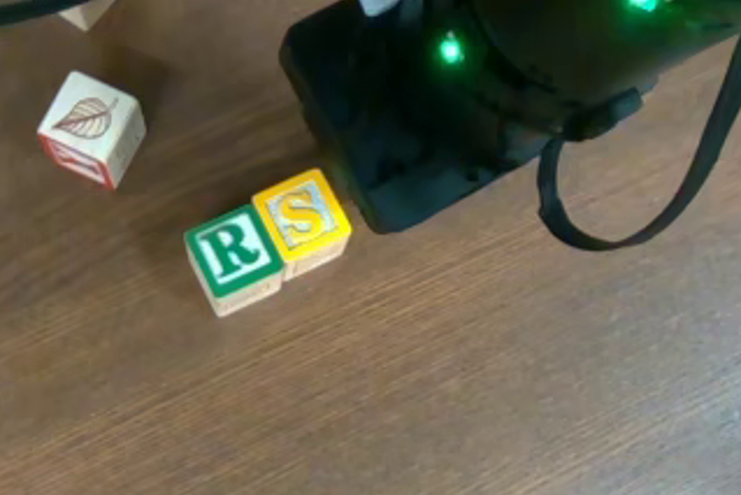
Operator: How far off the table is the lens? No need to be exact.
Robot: around 31 cm
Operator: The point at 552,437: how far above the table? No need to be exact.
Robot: around 0 cm
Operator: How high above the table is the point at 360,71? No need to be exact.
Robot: around 12 cm
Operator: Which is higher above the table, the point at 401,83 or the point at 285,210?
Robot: the point at 401,83
